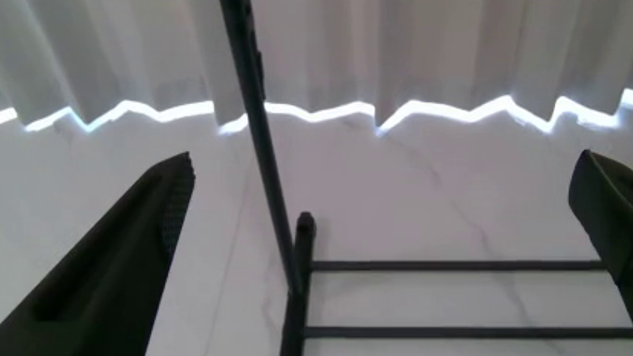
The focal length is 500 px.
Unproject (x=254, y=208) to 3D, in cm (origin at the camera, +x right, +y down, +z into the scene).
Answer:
(-14.1, 6.9, 114.7)

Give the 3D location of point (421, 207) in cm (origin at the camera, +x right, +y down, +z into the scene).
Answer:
(23.5, 6.5, 111.1)

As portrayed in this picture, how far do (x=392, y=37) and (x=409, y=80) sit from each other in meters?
0.145

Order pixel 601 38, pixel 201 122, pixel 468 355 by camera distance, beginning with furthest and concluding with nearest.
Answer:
pixel 201 122 > pixel 601 38 > pixel 468 355

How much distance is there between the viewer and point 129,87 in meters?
1.408

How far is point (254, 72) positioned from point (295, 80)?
84.7 cm

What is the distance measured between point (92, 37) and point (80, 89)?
0.503ft

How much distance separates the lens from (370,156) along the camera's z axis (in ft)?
4.114

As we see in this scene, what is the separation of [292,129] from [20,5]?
71.6 centimetres

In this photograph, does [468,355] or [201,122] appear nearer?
[468,355]

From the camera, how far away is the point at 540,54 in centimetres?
120.8

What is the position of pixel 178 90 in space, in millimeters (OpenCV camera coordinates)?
(-380, -241, 1388)

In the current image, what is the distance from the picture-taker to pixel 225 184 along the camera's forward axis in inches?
47.86

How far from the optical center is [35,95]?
54.59 inches

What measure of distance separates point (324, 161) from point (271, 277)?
0.363m

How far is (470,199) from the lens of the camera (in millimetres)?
1119

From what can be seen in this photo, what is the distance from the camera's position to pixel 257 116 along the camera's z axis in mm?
561

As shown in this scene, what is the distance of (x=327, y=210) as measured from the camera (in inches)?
44.47

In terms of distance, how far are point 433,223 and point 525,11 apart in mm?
565

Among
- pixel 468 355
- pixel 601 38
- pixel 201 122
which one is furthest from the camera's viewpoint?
pixel 201 122

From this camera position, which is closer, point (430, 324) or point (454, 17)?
point (430, 324)

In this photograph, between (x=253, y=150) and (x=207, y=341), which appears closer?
(x=207, y=341)

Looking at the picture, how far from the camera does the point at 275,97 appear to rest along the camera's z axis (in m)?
1.366
